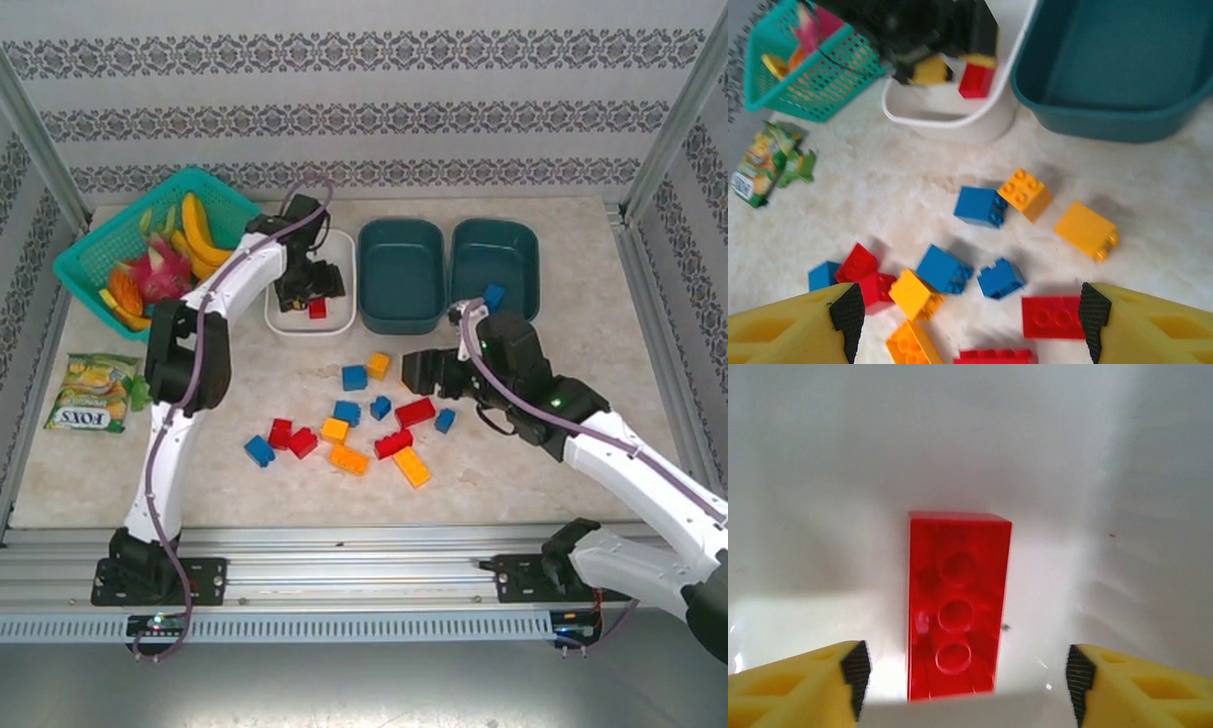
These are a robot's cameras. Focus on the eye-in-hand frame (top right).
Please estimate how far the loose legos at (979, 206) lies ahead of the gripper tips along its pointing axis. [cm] 17.9 cm
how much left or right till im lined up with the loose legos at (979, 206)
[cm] 0.8 cm to the right
